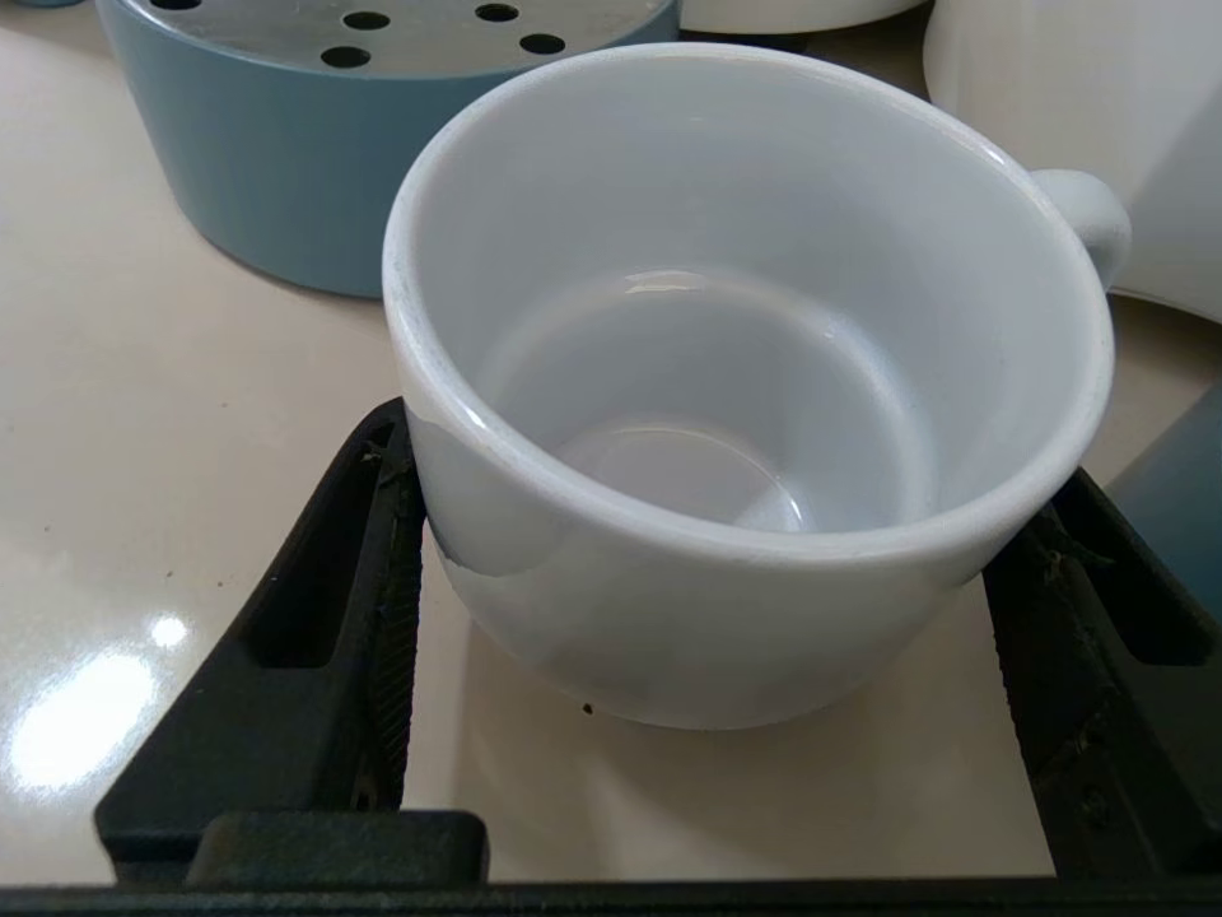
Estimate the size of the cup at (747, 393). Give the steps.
Physical span ≈ 6.5 cm
Edge pixels: (390, 334), (1084, 450)
Span in the image = √((1084 - 390)² + (450 - 334)²) = 704 px
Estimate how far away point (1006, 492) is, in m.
0.071
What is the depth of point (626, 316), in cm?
12.8
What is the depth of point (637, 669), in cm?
8.6
